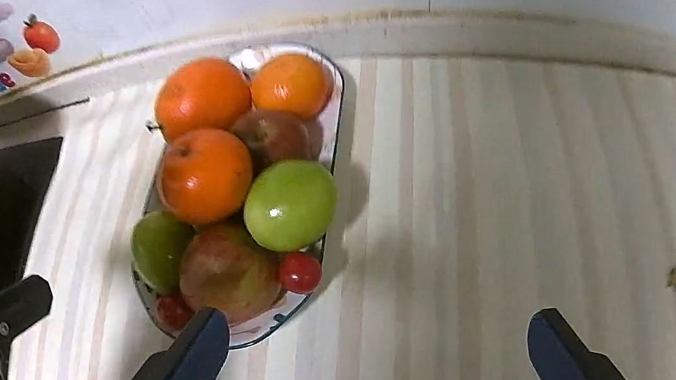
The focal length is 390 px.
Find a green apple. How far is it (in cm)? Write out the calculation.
Position in the image: (292, 199)
Opposite edges: (244, 205), (335, 205)
Span in pixels = 335 − 244 = 91 px
True span ≈ 5.5 cm
Distance from the camera = focal length × true span / span in pixels = 390 × 5.5 / 91 = 23.6 cm
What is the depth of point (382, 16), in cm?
33.5
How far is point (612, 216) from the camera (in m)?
0.279
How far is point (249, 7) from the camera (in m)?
0.325
